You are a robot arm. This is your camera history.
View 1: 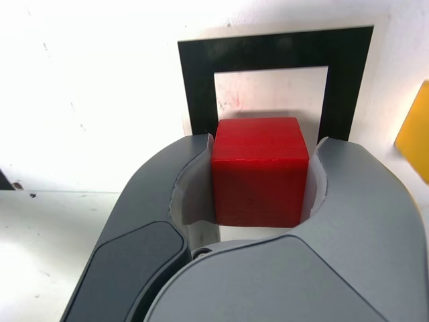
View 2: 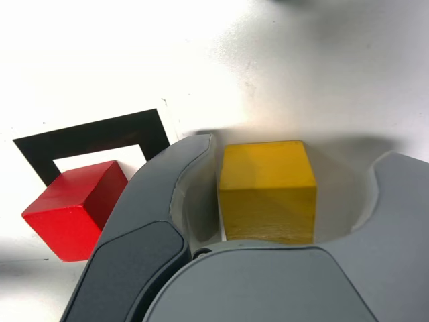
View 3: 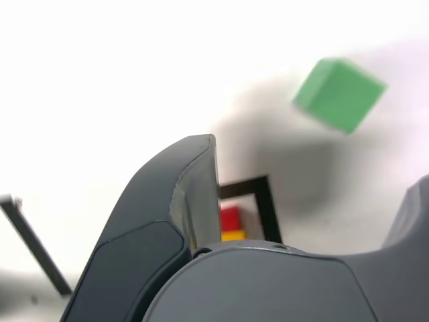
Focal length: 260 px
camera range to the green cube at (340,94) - 18.0 centimeters.
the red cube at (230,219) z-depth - 24.4 centimeters.
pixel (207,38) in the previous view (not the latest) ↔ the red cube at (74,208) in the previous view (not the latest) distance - 10.2 centimeters.
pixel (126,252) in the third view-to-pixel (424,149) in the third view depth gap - 16.2 centimeters.
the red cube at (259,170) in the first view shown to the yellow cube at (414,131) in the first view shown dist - 9.7 centimeters.
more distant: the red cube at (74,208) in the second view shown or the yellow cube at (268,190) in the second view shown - The red cube.
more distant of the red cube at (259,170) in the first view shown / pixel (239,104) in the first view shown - Pixel (239,104) in the first view shown.
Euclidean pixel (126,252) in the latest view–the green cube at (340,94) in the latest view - 17.2 centimeters.
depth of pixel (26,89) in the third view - 23.3 centimeters.
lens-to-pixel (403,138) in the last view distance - 22.7 centimeters.
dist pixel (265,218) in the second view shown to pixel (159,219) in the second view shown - 5.3 centimeters.
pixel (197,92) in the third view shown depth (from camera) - 22.4 centimeters.
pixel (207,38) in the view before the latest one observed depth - 11.5 centimeters.
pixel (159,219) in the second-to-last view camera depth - 7.6 centimeters.
